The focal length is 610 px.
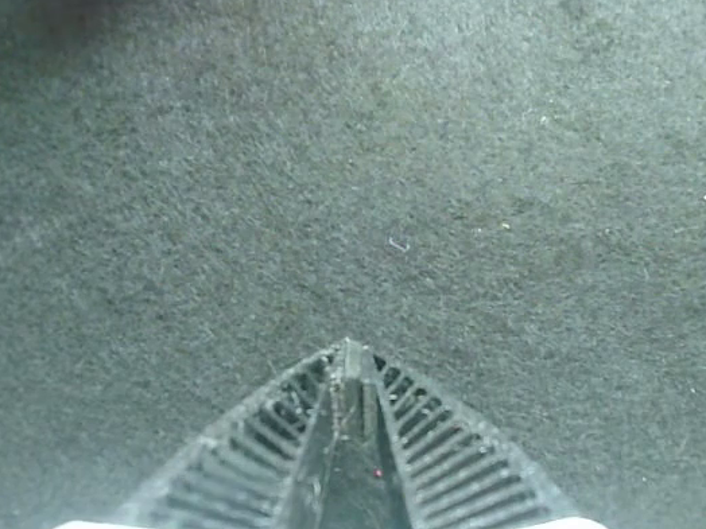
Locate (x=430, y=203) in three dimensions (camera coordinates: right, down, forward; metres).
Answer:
(0.019, -0.015, 0.147)

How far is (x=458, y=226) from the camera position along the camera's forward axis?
0.146 metres

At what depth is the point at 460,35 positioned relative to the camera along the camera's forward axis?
149 millimetres

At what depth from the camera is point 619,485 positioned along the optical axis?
0.138 metres

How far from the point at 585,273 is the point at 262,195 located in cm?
8.0

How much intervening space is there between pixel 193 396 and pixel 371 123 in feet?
0.259

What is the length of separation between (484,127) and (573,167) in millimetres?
23

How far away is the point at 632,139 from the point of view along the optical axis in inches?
5.66

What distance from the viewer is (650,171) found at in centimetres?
14.3

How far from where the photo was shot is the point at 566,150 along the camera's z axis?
14.5 centimetres

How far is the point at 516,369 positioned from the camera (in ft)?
0.465

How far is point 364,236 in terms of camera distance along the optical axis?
0.148 m

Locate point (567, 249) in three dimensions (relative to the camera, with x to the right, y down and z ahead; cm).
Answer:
(5.1, -0.4, 14.3)

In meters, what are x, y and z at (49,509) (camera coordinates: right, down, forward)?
(-0.072, 0.059, 0.150)

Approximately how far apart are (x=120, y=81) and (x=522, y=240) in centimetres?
10.7

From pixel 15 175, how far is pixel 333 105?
82 millimetres

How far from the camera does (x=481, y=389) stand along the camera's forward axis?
0.142m

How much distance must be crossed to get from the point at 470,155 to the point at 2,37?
124 mm
